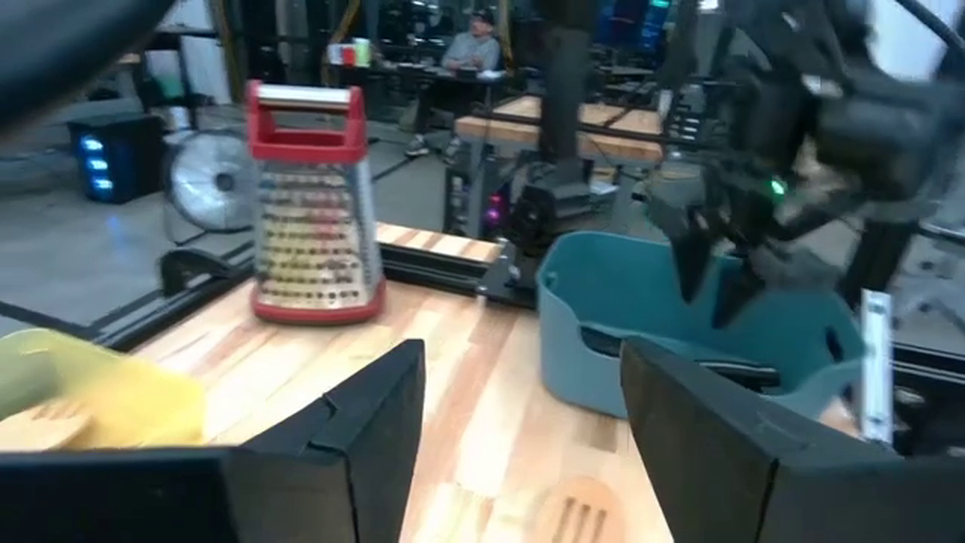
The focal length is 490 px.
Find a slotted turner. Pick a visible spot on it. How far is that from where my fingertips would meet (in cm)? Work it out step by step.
Where the fingertips would meet: pixel (530, 361), depth ≈ 11.0 cm
Slotted turner: pixel (581, 515), depth ≈ 37.2 cm
Forward = object depth − fingertip depth = 37.2 − 11.0 = 26.2 cm
Right of the fingertips ≈ 6.3 cm
Down from the fingertips ≈ 16.4 cm
Straight-line distance = √(forward² + right² + down²) = √(26.2² + 6.3² + 16.4²) = 31.5 cm
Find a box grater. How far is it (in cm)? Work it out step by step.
Position in the image: (320, 279)
Opposite edges: (314, 88), (319, 323)
Apparent size = √((319 − 314)² + (323 − 88)²) = 235 px
Physical size ≈ 25.3 cm
Depth = focal length × physical size ÷ apparent size = 490 × 25.3 ÷ 235 = 52.8 cm
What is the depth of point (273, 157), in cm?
49.7
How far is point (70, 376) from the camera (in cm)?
40.7
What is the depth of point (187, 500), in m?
0.035
